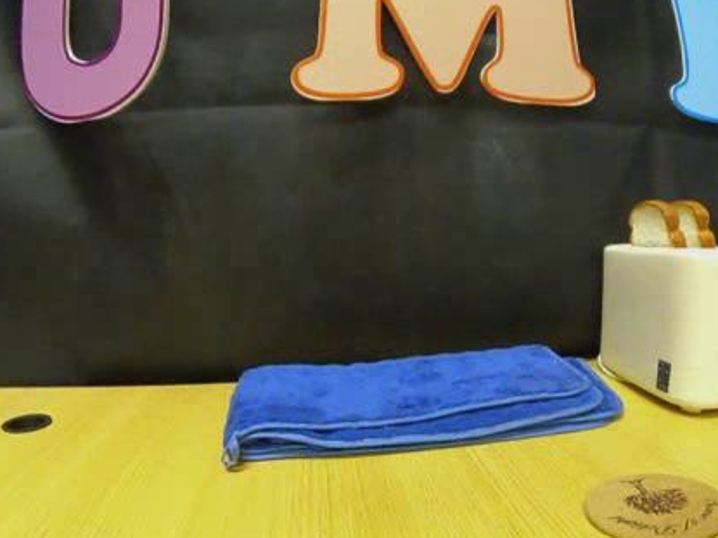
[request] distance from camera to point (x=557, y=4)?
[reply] It's 56.9 centimeters away.
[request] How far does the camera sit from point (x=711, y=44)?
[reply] It's about 56.2 centimeters away.
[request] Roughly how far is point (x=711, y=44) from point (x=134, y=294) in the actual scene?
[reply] Straight line: 80.9 centimeters.
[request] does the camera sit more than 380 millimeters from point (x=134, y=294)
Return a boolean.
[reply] True
